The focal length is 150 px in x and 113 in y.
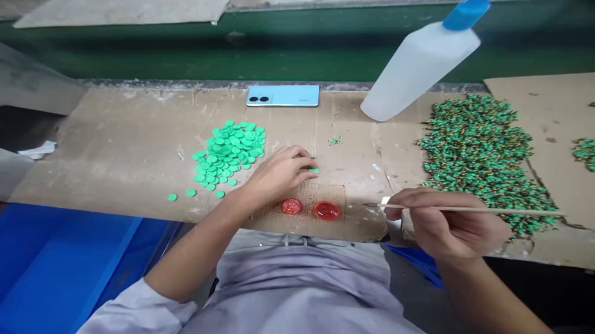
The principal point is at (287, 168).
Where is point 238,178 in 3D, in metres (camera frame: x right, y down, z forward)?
(-0.098, 0.026, 0.289)

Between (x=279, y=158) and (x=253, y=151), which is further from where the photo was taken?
(x=253, y=151)

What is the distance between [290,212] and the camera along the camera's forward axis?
224mm

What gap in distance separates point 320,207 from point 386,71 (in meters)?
0.301

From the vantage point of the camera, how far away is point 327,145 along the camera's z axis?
0.957ft

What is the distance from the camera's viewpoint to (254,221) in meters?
0.257

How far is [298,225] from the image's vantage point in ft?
0.820

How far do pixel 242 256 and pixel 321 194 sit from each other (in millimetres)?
274

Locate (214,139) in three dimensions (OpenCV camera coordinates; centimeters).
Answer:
(-15.0, -7.7, 29.8)

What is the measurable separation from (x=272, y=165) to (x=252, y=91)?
27.0 centimetres

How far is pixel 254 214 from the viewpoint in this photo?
0.258 metres

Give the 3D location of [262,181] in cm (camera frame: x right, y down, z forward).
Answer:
(-3.6, 2.5, 20.3)

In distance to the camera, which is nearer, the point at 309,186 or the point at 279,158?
the point at 279,158

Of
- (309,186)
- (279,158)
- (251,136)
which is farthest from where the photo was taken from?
(251,136)

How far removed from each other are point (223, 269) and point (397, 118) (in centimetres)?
59.1

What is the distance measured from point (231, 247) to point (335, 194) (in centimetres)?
32.6

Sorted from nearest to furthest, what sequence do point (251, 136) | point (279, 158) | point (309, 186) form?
point (279, 158)
point (309, 186)
point (251, 136)

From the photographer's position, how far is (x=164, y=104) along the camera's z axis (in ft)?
1.177

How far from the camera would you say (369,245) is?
33.3cm

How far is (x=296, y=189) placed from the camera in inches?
10.50

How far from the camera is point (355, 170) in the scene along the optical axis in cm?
27.2

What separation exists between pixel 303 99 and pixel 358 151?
0.633 feet
